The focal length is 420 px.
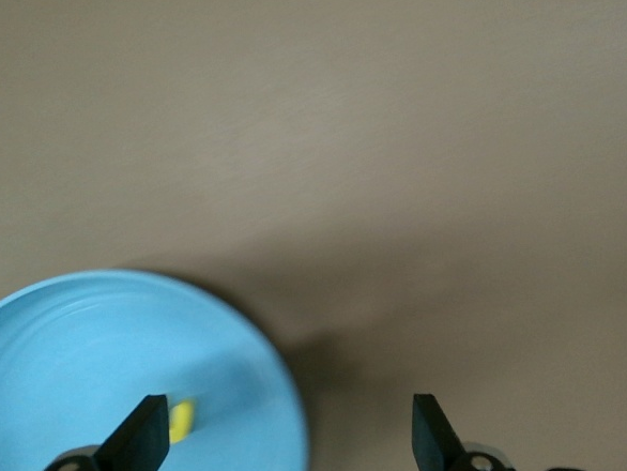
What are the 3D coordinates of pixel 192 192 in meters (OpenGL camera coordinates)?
(-0.067, 0.024, -0.229)

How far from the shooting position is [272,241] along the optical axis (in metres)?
0.23

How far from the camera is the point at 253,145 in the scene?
0.23 m

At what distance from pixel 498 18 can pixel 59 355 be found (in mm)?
306

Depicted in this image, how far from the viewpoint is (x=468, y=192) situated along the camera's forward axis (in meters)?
0.24

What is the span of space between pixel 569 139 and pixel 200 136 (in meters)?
0.21

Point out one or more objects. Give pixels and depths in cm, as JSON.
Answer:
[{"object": "yellow letter", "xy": [181, 421], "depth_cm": 22.6}]

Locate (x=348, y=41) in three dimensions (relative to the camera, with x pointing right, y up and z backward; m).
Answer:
(0.019, 0.106, -0.228)

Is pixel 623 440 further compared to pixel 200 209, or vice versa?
pixel 623 440

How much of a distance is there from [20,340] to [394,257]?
208 millimetres

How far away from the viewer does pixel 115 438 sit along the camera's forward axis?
117 millimetres

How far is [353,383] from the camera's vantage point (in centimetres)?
24.0

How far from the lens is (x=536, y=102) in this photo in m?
0.23

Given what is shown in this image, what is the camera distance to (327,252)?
9.24 inches

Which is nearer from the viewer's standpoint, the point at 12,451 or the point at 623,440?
the point at 12,451

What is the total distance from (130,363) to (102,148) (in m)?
0.12

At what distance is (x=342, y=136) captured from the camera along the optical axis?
0.23m
